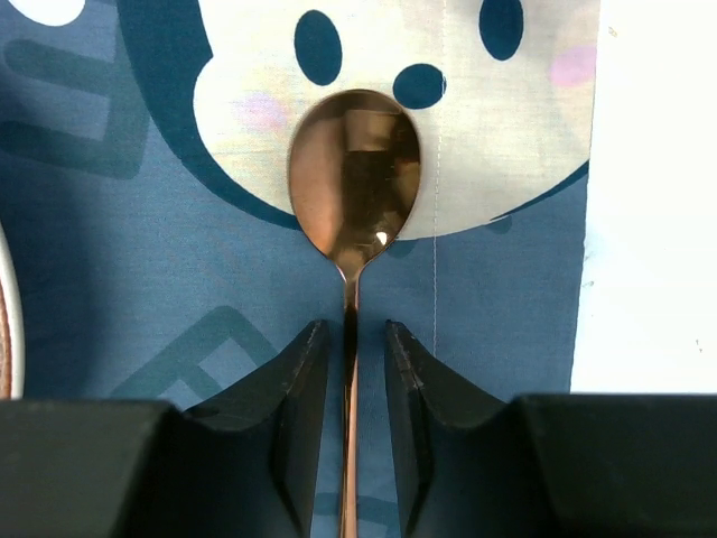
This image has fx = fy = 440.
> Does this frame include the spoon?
Yes
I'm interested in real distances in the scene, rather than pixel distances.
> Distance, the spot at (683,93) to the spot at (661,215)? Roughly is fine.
41 mm
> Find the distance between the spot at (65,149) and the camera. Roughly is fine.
129 mm
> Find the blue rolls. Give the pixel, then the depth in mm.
Not visible
